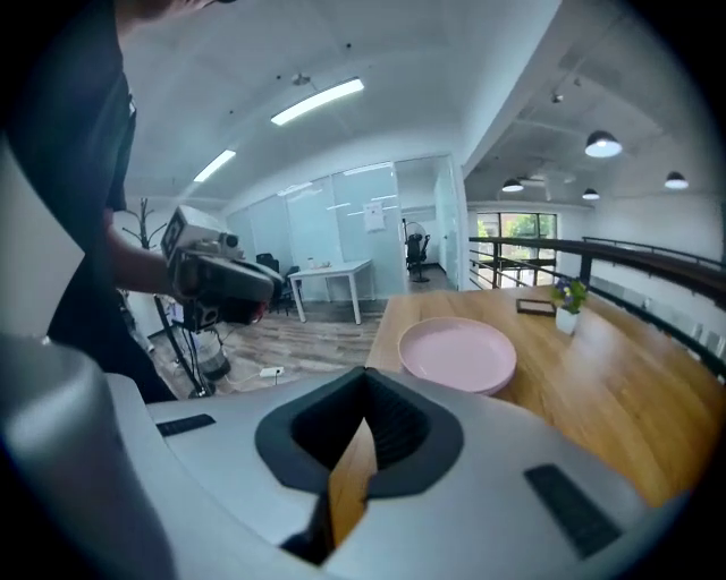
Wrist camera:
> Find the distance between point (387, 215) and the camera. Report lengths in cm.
Roughly 264.9 centimeters
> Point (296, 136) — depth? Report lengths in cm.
Roughly 247.0 centimeters
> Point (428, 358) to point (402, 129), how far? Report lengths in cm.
Roughly 321.6 centimeters
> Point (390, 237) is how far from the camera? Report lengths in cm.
Roughly 272.8 centimeters
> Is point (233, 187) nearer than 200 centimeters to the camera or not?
No
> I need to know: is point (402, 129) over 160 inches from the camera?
No
